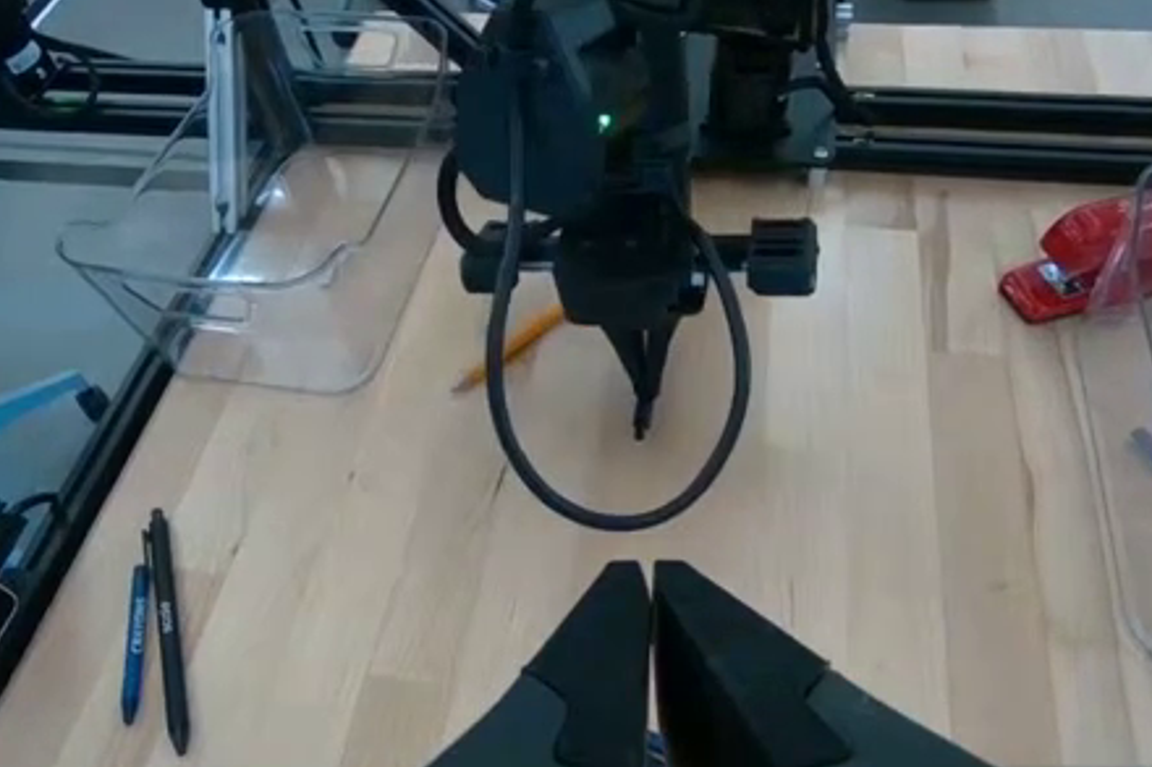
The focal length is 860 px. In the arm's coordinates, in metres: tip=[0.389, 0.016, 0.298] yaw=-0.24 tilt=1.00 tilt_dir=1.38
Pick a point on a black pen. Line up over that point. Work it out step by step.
Black pen: at (161, 564)
Going straight down, the gripper lands: below the picture
Error right in the picture ≈ -0.264 m
Error up in the picture ≈ 0.179 m
Picture right, in the arm's axes = (cos(yaw), sin(yaw)) = (cos(-0.24), sin(-0.24)) = (0.971, -0.238)
Picture up, in the arm's axes = (-sin(yaw), cos(yaw)) = (0.238, 0.971)
Move = error right × picture right + error up × picture up = -0.264 × (0.971, -0.238) + 0.179 × (0.238, 0.971) = (-0.214, 0.237) m
New position = tip + move = (0.389, 0.016) + (-0.214, 0.237) = (0.175, 0.253) m
Distance to move = √((-0.214)² + 0.237²) = 0.319 m
Already lined up (within 0.02 m)? 0.319 ≥ 0.02, so no
